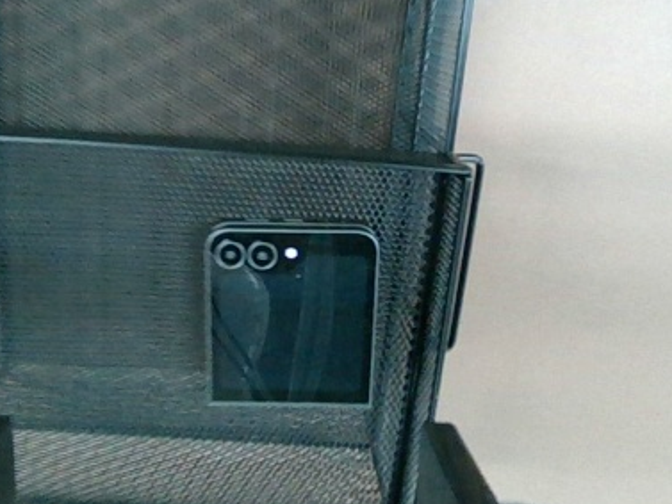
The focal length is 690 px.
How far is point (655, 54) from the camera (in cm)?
40.2
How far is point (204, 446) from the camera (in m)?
0.39
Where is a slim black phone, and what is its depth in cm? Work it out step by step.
Pixel: (293, 287)
Edges: (291, 223), (291, 401)
Span in pixels = 401 - 223 = 178 px
True span: about 7.9 cm
Distance from the camera = focal length * true span / span in pixels = 690 * 7.9 / 178 = 30.6 cm
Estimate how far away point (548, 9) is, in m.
0.40
